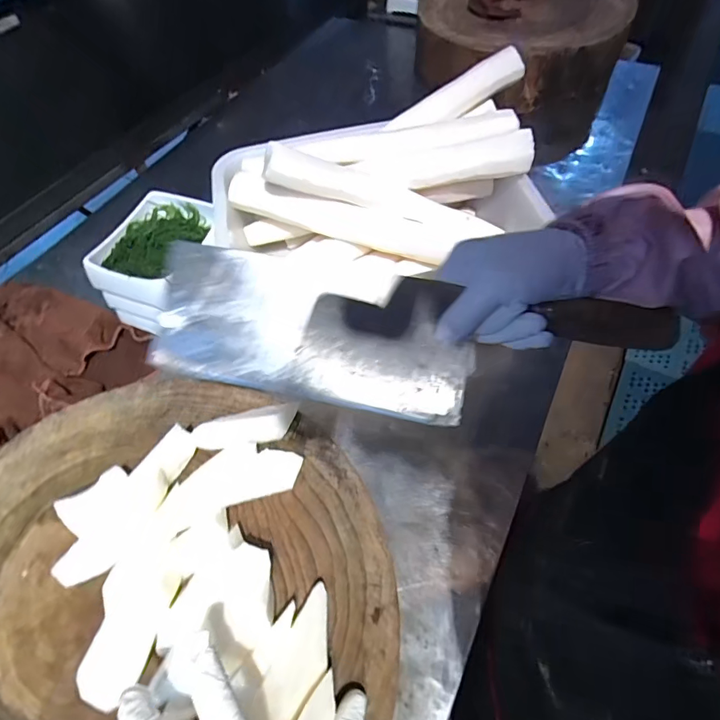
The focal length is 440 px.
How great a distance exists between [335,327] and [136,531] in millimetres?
225

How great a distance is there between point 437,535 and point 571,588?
239mm

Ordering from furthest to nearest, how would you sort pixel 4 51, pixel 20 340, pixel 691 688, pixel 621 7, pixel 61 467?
1. pixel 4 51
2. pixel 621 7
3. pixel 20 340
4. pixel 61 467
5. pixel 691 688

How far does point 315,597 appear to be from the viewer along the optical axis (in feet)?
1.044

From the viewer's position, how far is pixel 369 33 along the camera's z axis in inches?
38.64

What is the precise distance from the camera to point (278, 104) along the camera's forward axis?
1176mm

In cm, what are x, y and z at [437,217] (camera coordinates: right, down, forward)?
(10.0, -18.3, 56.2)

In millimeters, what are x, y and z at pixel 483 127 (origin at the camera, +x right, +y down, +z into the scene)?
(150, -283, 534)

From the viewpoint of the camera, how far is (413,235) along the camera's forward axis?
1.826ft

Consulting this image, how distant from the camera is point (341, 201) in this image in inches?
21.20

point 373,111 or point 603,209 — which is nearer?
point 603,209

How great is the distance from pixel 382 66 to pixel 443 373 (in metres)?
1.013

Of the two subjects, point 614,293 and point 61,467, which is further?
point 61,467

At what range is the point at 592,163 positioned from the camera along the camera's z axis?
71.7 centimetres

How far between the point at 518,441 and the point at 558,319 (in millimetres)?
219

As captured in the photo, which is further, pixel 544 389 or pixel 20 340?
pixel 20 340

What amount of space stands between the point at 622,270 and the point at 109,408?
1.494 feet

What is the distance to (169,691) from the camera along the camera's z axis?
276 millimetres

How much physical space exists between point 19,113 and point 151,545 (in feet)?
4.563

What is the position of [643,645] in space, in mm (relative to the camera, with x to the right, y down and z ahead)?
(110, 110, 170)

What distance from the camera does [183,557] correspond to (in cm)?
34.4

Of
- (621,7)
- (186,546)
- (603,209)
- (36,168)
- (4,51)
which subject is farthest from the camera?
(36,168)

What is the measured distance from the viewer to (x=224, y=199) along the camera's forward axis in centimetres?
55.1
